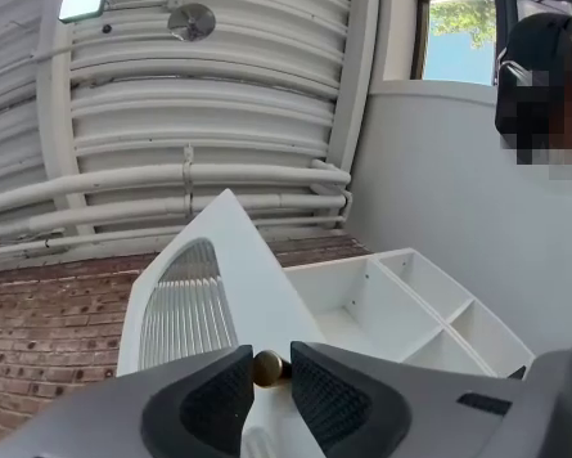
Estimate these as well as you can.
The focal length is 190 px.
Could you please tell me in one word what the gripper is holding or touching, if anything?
Knob
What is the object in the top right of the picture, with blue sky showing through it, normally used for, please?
A window is used to let in daylight and give a view outside.
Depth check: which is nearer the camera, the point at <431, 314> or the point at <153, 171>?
The point at <431, 314>
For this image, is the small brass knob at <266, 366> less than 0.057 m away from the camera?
No
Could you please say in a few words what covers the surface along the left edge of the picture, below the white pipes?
Reddish-brown bricks
